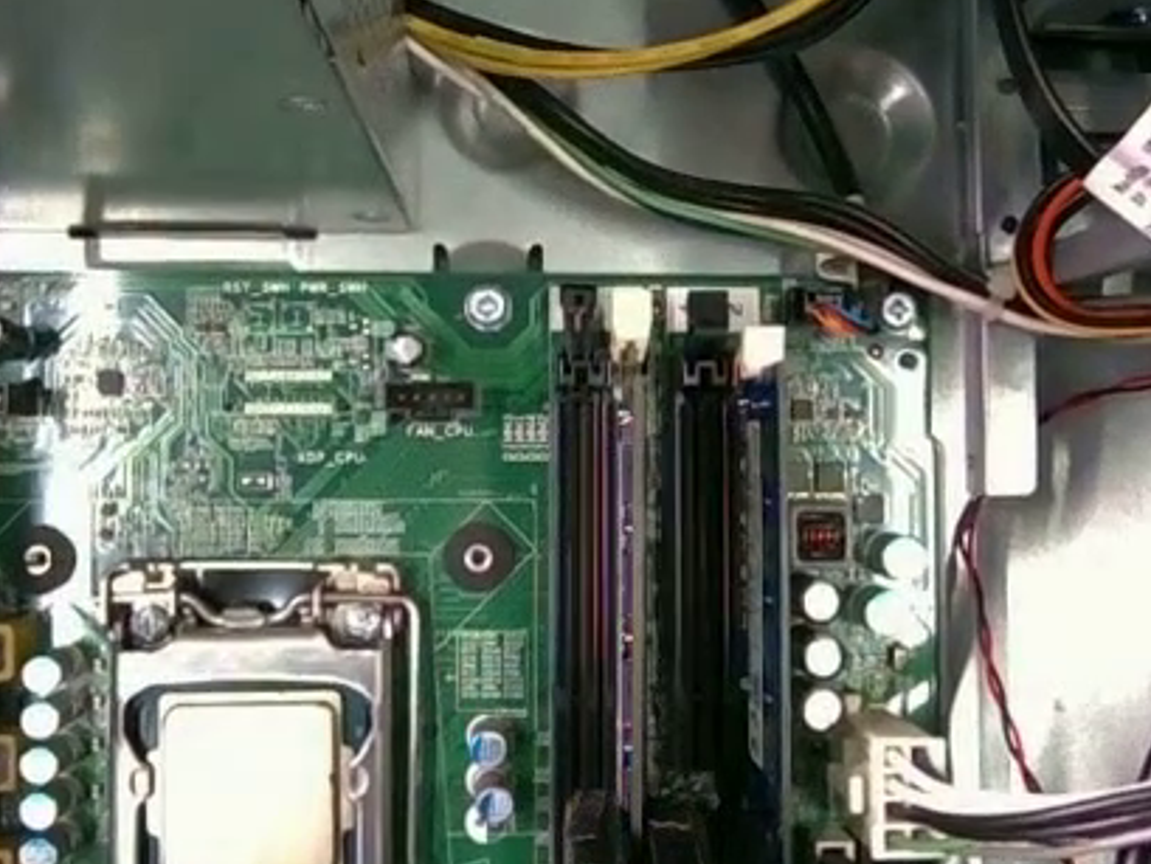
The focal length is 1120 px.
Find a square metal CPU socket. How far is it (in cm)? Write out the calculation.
Location: (243, 811)
Opposite edges: (153, 793), (341, 793)
Apparent size = 341 − 153 = 188 px
Real size ≈ 3.1 cm
Depth = focal length × real size / apparent size = 1120 × 3.1 / 188 = 18.5 cm
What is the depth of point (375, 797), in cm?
18.7
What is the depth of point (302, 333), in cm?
19.5
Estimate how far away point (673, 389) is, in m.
0.19
